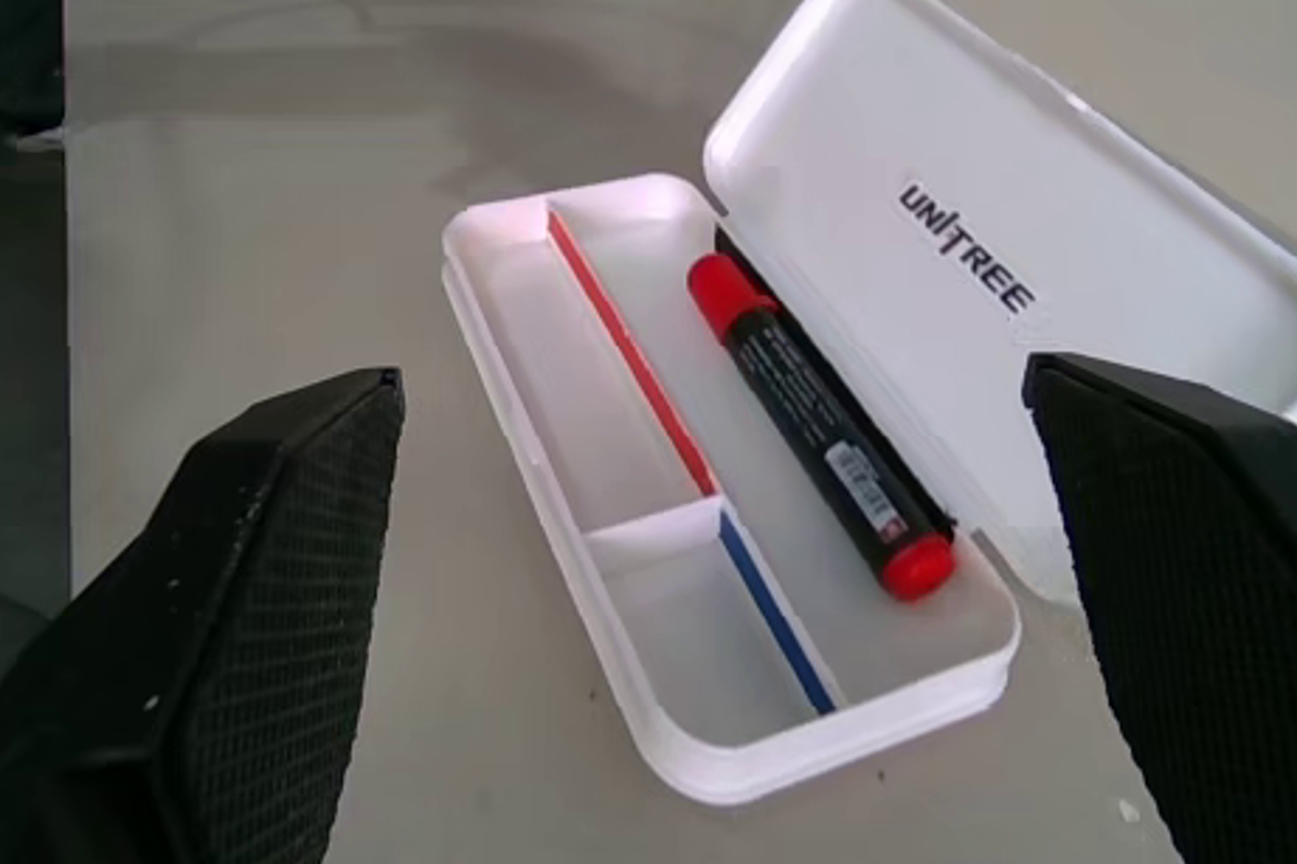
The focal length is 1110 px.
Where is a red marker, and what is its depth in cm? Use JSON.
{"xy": [907, 553], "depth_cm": 26.1}
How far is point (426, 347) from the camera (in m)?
0.34
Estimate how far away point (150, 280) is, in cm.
36.4
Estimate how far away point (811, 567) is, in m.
0.27
